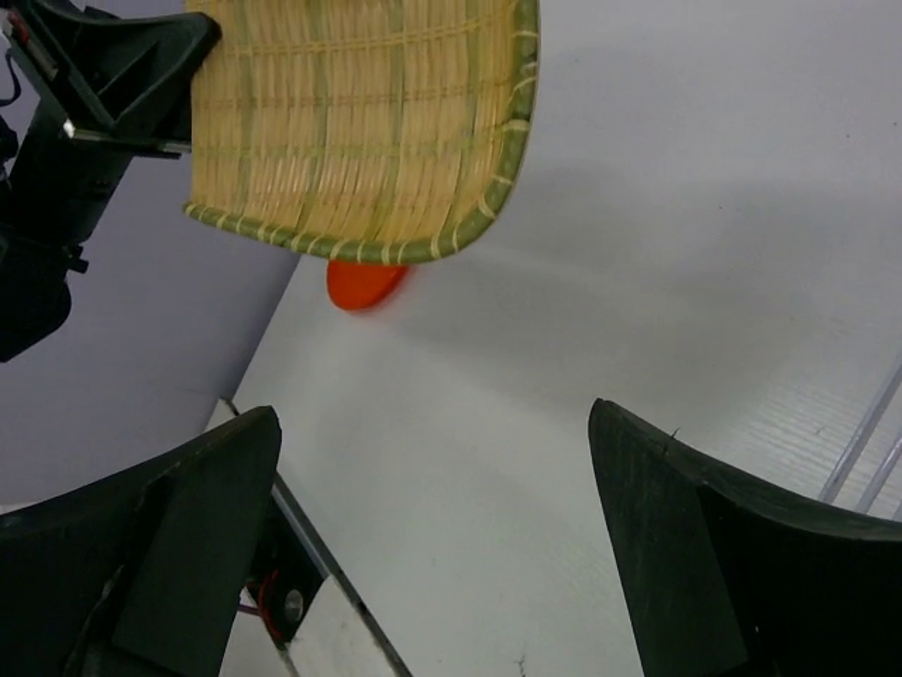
Should you shift left or right to be lined up with the woven plate located at (365, 129)? Answer: left
Approach-axis distance from fingertips to the woven plate located at (365, 129), please. (in m) No need to be exact. Number only. Answer: 0.18
